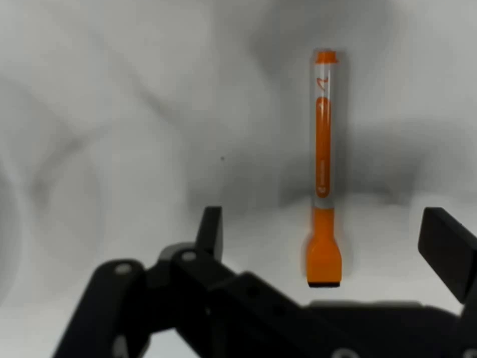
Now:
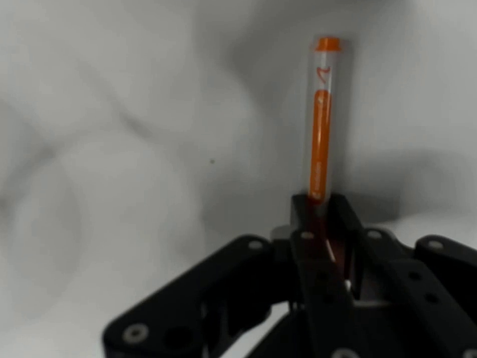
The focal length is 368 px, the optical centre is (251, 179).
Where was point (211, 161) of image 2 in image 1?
[221, 154]
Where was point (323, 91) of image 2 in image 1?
[323, 98]
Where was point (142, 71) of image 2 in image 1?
[162, 74]
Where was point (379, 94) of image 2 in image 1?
[372, 98]
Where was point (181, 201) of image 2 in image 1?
[194, 189]
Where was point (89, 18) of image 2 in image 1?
[117, 26]
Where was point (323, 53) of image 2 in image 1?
[322, 65]
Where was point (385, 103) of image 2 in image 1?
[377, 106]
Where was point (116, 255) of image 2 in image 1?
[134, 236]
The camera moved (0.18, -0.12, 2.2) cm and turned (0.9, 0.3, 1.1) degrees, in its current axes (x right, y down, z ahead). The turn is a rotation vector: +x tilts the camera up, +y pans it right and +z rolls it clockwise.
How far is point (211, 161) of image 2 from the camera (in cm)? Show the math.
Match in image 1: (221, 154)
Lens distortion: small
With the camera's turn undone = (221, 154) rotated by (-0.9, -0.3, -1.1) degrees = (219, 160)
Disparity in x = 219 - 211 = 8 px, too small to triangulate
Estimated depth: about 17.1 cm
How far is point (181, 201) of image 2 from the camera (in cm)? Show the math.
Match in image 1: (194, 189)
Lens distortion: small
With the camera's turn undone = (194, 189) rotated by (-0.9, -0.3, -1.1) degrees = (192, 196)
Disparity in x = 192 - 181 = 11 px
Pixels from centre = 192 - 251 = -59 px
Depth = (focal length * move right - pixels from centre * move ahead) / disparity = (368 * 0.18 - (-59) * 2.2) / 11 = (66.24 - (-129.8)) / 11 = 196.04 / 11 = 17.8 cm
